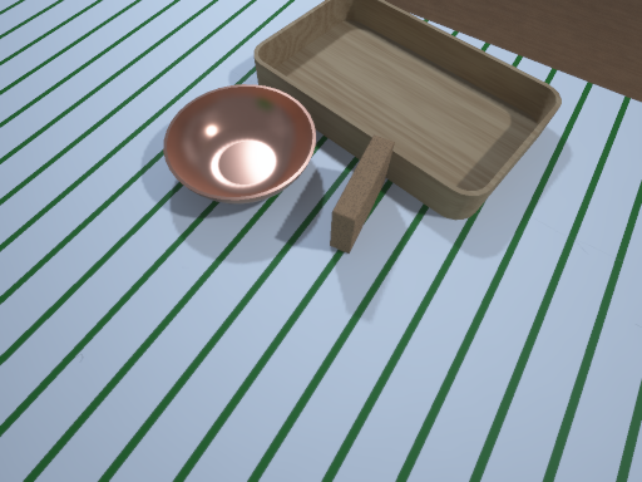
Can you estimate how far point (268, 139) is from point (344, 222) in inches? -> 6
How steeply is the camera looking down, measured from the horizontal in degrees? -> 62
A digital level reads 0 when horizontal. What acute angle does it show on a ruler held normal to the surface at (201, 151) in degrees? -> 54
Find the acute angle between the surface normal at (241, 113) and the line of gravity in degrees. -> 46
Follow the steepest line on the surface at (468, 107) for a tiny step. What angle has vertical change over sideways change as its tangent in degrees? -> 0
